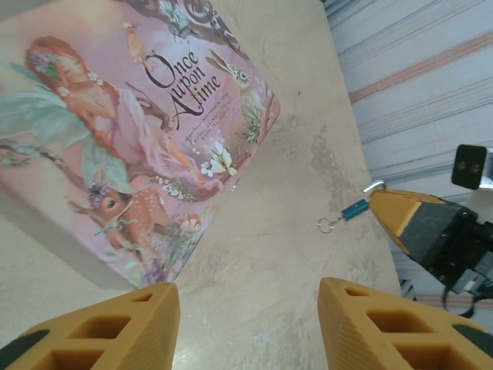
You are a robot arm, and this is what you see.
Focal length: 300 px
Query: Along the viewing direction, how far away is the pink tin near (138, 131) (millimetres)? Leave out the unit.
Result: 211
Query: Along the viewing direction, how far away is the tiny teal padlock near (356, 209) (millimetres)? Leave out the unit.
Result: 296
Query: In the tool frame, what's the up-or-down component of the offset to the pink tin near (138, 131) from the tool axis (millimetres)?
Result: up 13
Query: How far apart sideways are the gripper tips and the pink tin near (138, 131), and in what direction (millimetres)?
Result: left 78
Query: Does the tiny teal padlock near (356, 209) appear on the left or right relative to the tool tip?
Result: right
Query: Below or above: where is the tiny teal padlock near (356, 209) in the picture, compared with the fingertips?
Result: above
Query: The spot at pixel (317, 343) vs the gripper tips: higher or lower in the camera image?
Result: lower
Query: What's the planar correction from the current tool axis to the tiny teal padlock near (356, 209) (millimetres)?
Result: right 106 / down 80
